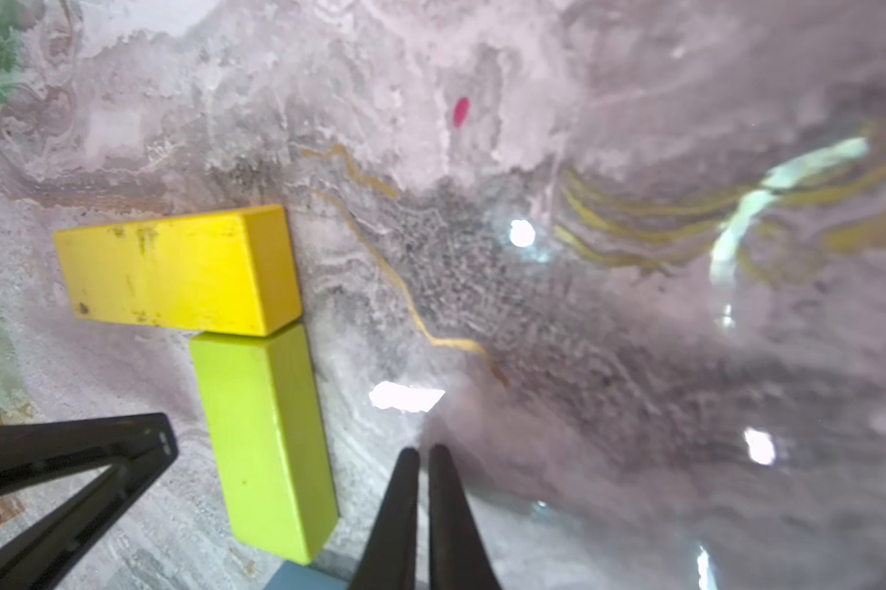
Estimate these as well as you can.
The estimated depth of the lime-green bar near (256,382) from the camera is 97 millimeters.
The picture puts the yellow block near (203,270) at a depth of 98 millimeters.
Judging from the image, the lime-green bar near (256,382) is about 61 millimeters long.
Side to side, the width of the lime-green bar near (256,382) is about 32 millimeters.
